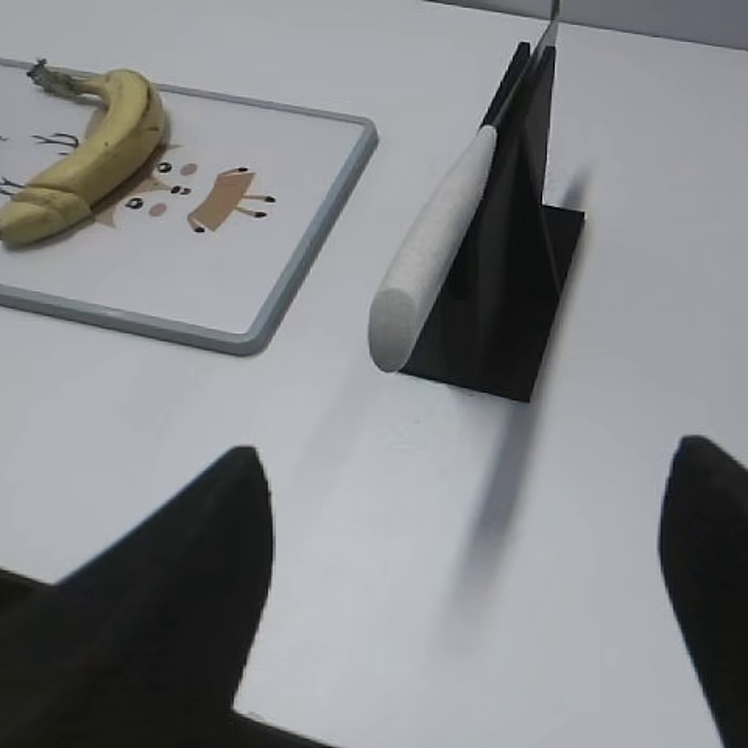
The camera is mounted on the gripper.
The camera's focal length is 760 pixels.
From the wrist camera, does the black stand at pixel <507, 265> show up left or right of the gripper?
Right
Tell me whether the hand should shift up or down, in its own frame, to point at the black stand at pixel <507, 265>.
Down
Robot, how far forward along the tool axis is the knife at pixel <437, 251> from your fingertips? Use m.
0.181 m
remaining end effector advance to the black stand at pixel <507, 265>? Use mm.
308 mm
